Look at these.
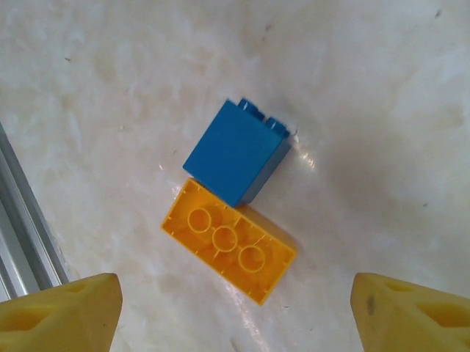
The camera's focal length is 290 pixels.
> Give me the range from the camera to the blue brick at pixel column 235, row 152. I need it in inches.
5.1 in, roughly.
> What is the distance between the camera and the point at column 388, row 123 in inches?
Maybe 5.4 in.
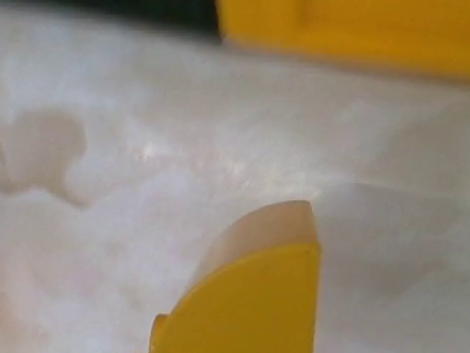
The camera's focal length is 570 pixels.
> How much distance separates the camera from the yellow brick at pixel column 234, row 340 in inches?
About 2.6 in from the camera.
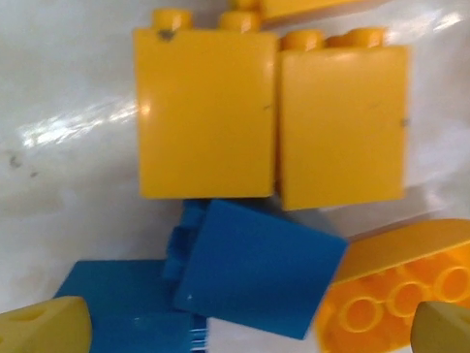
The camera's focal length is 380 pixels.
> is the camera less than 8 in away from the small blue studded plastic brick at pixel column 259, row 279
Yes.
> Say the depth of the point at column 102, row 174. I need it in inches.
Around 4.8 in.
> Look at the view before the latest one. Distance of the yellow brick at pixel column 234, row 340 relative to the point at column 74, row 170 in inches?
Estimated: 4.2 in.
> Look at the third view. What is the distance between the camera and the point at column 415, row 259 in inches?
The camera is 4.4 in from the point at column 415, row 259.
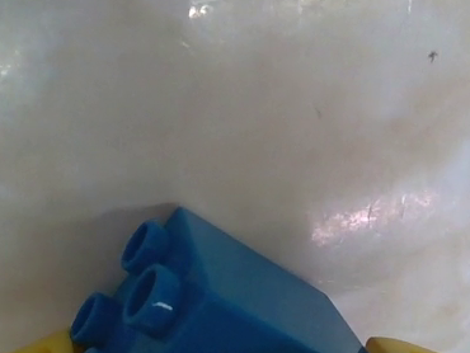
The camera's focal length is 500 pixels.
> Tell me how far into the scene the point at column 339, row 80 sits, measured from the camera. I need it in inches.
Approximately 3.7 in.
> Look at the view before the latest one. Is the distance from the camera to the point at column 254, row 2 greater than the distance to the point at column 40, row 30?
No.
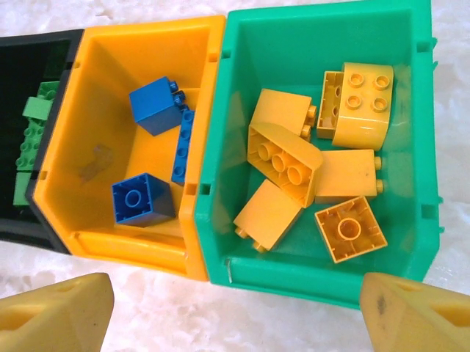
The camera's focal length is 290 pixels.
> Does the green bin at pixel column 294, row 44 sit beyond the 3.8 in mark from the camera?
Yes.
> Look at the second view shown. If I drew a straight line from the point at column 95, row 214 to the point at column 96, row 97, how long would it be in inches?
Estimated: 1.3 in.
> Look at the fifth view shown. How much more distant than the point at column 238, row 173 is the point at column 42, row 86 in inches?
The gap is 4.1 in.
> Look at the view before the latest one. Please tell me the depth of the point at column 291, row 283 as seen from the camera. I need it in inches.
Somewhere near 3.8 in.
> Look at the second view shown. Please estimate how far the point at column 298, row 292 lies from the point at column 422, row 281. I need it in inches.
The distance is about 3.2 in.
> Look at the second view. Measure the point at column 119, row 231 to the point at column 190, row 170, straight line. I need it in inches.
My estimate is 1.1 in.
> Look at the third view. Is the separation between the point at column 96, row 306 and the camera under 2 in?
No.
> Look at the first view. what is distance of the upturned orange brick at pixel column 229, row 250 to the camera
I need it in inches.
Depth: 5.5 in.
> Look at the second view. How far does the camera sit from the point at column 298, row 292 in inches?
2.5 in, roughly.
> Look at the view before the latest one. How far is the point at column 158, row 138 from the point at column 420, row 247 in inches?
roughly 2.5 in
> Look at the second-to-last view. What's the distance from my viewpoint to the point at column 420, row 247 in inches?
4.4 in or so.
